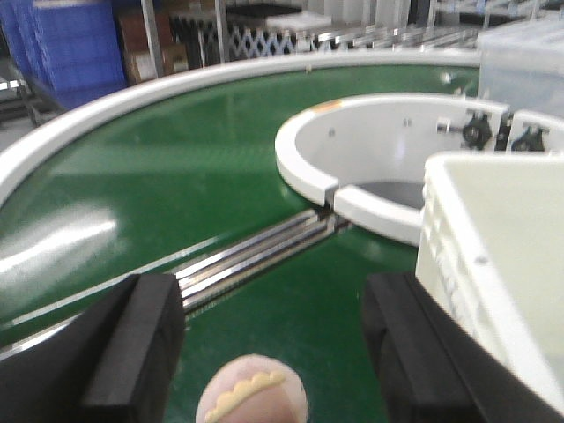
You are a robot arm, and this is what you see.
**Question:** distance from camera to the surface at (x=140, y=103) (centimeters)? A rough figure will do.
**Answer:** It's 123 cm away.

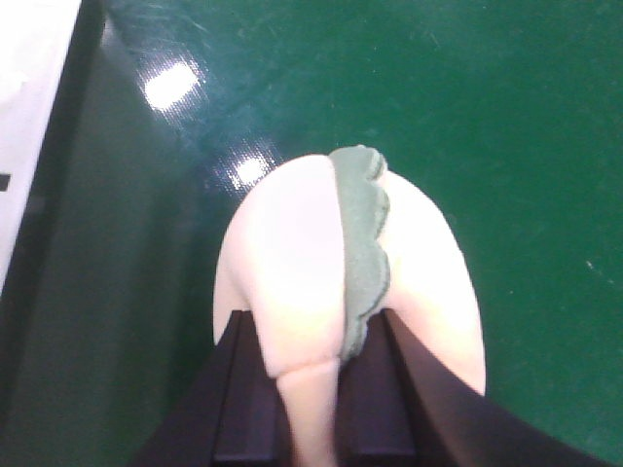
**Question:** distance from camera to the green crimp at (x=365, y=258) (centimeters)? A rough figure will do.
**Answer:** It's 9 cm away.

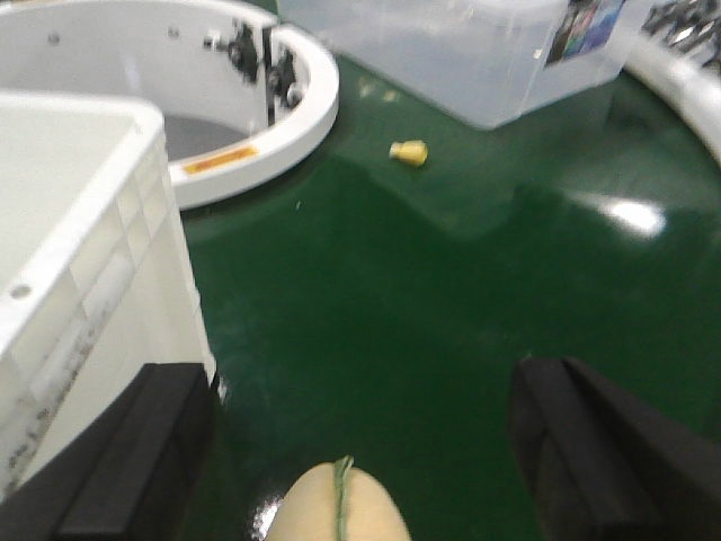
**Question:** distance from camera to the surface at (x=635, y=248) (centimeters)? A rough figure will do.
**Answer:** It's 58 cm away.

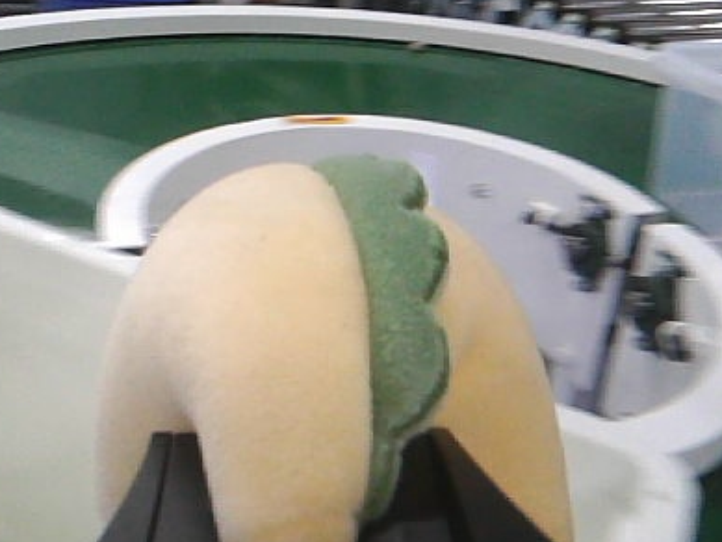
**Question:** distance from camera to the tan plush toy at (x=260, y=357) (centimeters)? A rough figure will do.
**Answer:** It's 10 cm away.

